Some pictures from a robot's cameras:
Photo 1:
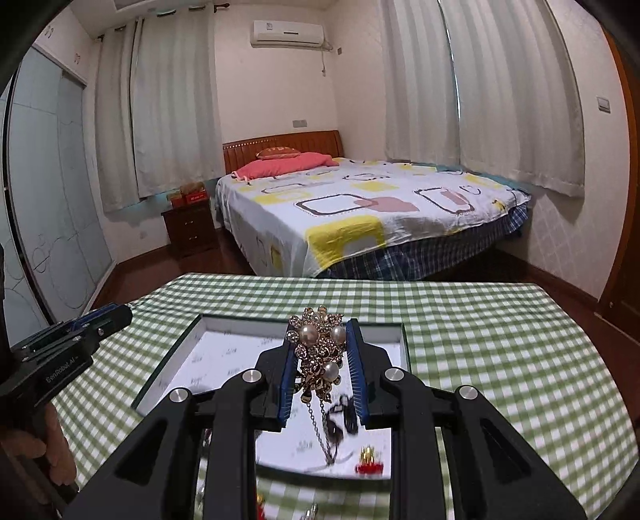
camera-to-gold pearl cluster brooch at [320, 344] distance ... 11.1 cm
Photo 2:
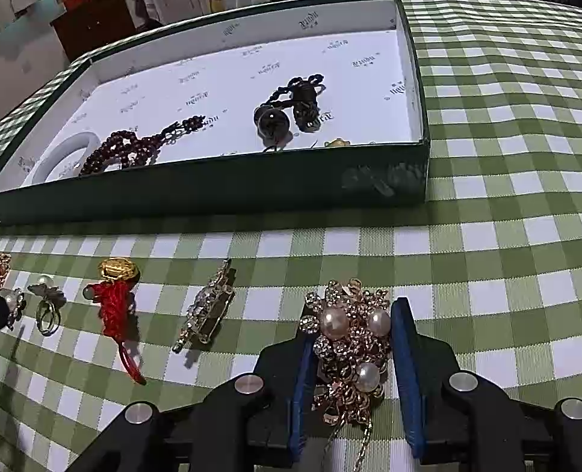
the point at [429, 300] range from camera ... 12.8 cm
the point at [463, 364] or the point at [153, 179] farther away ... the point at [153, 179]
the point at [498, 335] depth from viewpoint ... 11.1 cm
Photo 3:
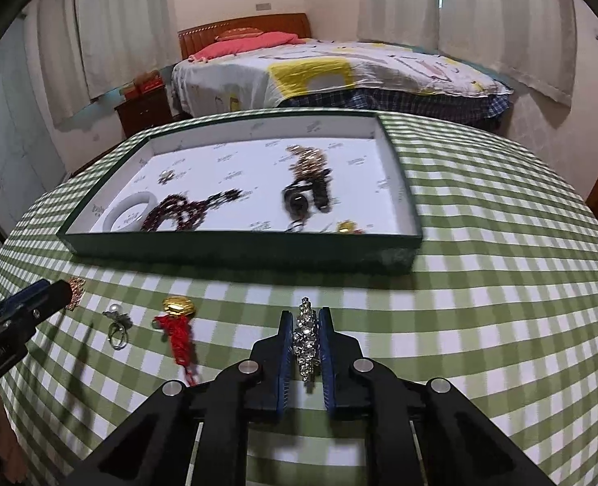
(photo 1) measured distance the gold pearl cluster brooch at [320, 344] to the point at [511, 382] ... 29.7 cm
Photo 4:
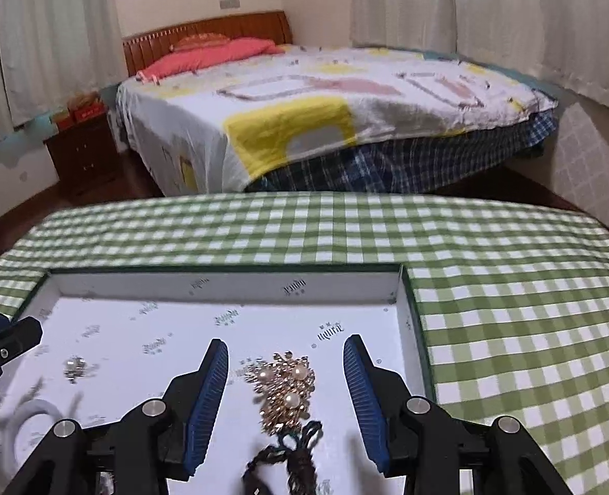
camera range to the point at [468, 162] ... 77.6 cm
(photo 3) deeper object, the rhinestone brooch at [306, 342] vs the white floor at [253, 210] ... the white floor
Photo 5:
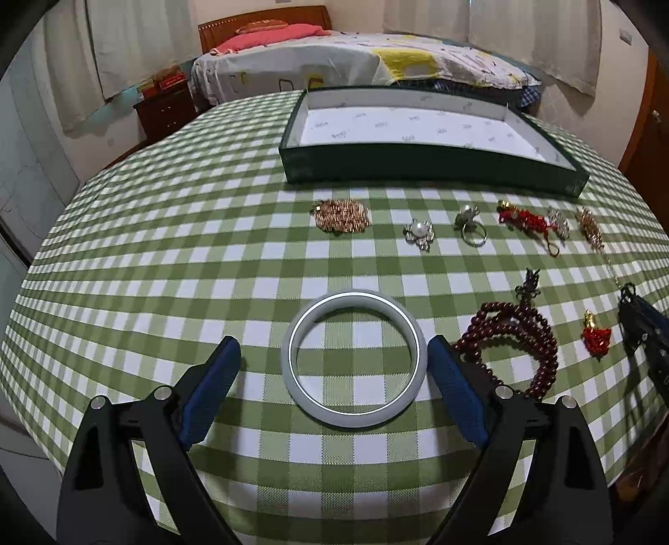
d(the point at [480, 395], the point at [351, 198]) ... 16.2 cm
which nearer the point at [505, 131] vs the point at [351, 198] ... the point at [351, 198]
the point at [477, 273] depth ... 14.4 cm
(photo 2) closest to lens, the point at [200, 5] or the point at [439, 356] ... the point at [439, 356]
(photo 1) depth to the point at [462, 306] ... 40.6 cm
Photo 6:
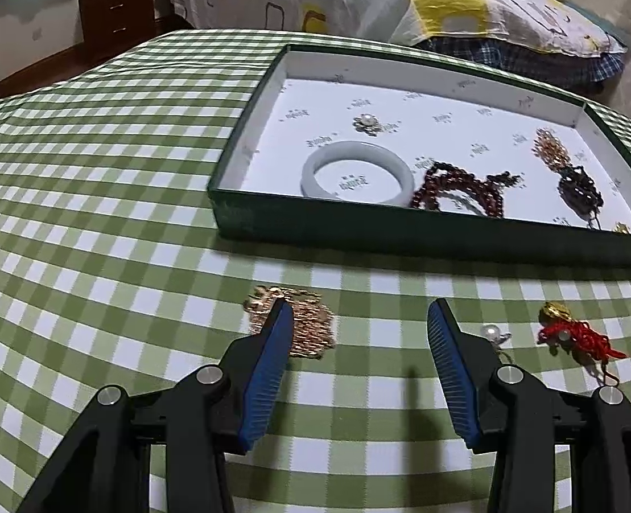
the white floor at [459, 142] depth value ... 25.2 cm
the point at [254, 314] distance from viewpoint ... 15.8 cm
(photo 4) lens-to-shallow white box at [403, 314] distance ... 20.2 cm
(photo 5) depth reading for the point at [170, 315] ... 13.9 cm
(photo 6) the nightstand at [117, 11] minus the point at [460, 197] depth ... 115.1 cm
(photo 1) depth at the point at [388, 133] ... 191.6 cm
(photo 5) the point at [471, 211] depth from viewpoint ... 15.9 cm
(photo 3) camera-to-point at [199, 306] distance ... 14.6 cm
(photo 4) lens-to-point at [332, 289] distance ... 22.4 cm
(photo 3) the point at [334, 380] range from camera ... 7.2 cm
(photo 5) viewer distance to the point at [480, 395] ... 6.5 cm
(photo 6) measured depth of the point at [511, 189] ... 22.0 cm
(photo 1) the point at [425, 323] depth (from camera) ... 37.2 cm
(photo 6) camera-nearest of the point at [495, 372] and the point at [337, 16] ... the point at [495, 372]
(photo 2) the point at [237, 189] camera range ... 16.1 cm
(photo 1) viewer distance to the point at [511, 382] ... 22.6 cm
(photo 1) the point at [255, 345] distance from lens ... 35.4 cm
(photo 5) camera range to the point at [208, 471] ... 8.5 cm
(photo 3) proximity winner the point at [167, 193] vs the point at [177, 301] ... the point at [177, 301]
